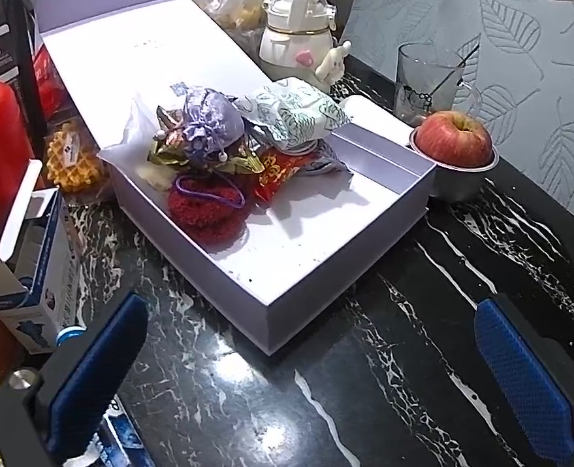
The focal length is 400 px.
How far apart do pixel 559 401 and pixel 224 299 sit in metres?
0.243

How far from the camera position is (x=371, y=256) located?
0.328 m

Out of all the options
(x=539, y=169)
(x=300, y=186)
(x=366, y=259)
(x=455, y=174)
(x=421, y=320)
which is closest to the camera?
(x=421, y=320)

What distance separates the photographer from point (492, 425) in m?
0.230

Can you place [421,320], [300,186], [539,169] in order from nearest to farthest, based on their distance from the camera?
[421,320] → [300,186] → [539,169]

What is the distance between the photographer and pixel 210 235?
1.093 feet

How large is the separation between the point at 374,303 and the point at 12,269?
0.271 m

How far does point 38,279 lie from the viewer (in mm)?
232

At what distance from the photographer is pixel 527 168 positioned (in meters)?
0.527

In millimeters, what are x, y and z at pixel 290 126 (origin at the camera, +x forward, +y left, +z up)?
(345, -3, 94)

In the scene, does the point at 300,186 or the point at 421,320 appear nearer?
the point at 421,320

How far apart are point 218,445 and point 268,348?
78mm

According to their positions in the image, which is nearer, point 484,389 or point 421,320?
point 484,389

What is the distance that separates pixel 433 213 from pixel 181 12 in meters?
0.411

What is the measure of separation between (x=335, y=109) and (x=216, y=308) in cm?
20.6

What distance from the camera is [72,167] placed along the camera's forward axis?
1.228 feet

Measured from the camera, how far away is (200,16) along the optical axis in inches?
18.73

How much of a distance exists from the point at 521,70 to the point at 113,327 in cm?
65.4

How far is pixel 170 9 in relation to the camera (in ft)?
1.523

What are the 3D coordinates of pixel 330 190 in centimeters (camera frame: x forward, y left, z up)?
(40.8, -4.4, 4.4)

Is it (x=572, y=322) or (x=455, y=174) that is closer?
(x=572, y=322)

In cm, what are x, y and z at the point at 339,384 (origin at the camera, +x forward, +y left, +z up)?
(26.2, -3.5, -10.5)

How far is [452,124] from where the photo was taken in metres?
0.359
